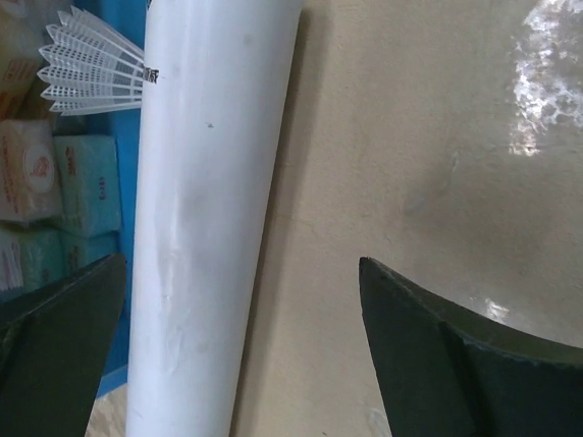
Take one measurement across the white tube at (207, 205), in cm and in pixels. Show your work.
Real size ≈ 6.0 cm
Endpoints: (137, 202), (266, 209)
Size in the image = sqrt((266 - 137)^2 + (209 - 202)^2) = 129 px
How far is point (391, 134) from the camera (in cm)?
16.7
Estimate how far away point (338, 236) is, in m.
0.192
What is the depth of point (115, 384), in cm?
24.4
